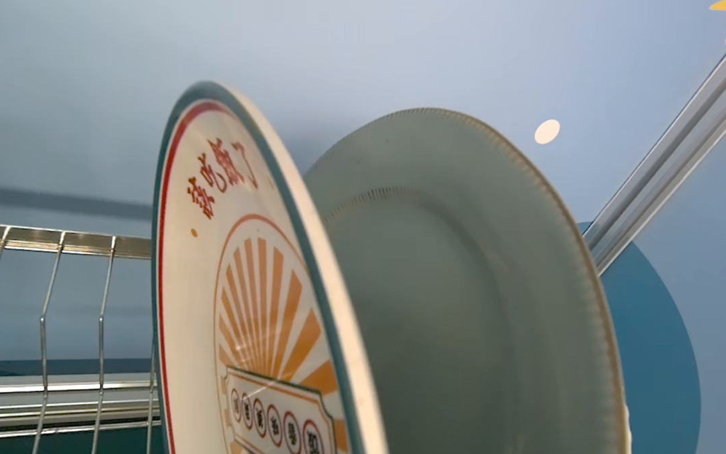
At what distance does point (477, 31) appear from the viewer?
1.188 ft

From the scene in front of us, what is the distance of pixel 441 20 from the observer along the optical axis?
349 mm

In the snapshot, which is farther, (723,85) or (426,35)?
(723,85)

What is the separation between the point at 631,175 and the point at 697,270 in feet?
0.390

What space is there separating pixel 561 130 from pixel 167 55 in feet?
1.155

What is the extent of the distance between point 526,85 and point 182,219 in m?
0.329

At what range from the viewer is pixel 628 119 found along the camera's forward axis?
1.536 feet

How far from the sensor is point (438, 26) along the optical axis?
35.1cm

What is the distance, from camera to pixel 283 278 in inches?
5.52

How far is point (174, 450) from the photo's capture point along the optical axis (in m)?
0.212

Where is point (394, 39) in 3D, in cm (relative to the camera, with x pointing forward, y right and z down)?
(34.8, 2.4, -12.8)

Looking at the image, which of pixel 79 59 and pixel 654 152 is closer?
pixel 79 59

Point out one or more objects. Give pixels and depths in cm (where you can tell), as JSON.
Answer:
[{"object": "sunburst plate", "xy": [257, 348], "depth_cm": 16.2}, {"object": "grey-green plate", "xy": [482, 348]}]

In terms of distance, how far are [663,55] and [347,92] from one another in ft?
0.995

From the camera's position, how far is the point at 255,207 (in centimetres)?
14.6

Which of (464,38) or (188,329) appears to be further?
(464,38)

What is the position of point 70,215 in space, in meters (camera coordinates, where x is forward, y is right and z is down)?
(0.363, -0.227, -0.007)

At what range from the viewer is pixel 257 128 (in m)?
0.097
